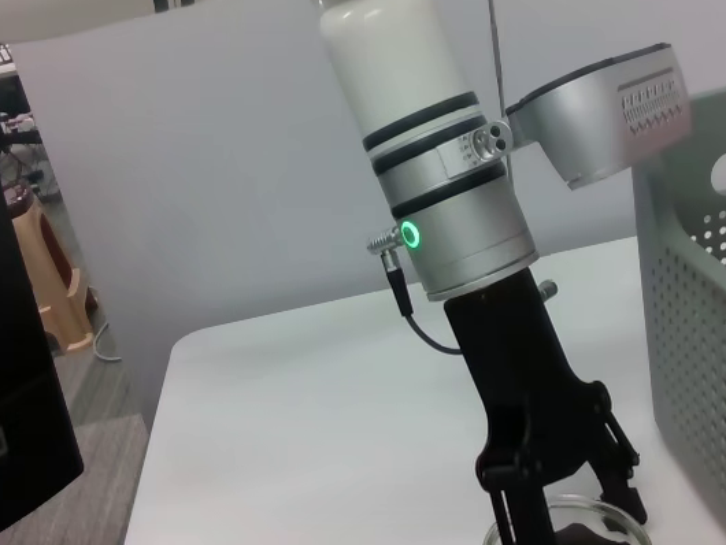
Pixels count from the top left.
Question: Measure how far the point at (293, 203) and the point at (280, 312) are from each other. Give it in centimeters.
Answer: 10.0 centimeters

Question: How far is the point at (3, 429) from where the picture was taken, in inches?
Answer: 28.1 inches

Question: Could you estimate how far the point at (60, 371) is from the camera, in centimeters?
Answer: 243.5 centimeters

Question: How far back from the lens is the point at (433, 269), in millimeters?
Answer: 376 millimeters

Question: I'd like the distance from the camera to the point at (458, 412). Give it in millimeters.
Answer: 560 millimeters

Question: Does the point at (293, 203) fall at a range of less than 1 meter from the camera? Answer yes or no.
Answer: Yes

